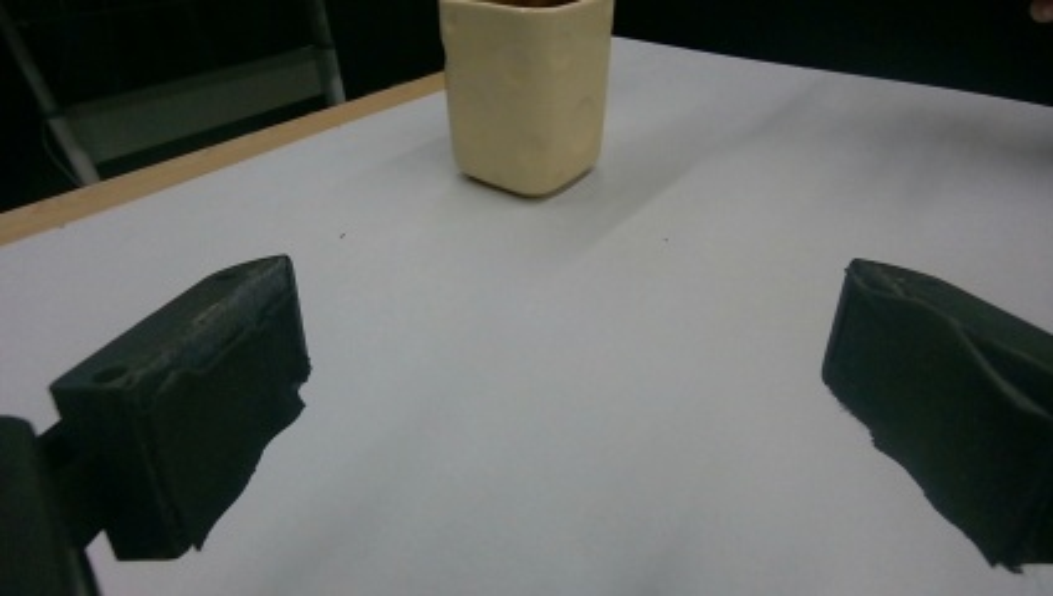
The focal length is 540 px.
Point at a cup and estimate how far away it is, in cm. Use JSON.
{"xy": [527, 88], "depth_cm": 29.3}
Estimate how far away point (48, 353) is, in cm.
23.1
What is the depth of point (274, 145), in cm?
43.9
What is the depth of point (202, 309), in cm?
6.8
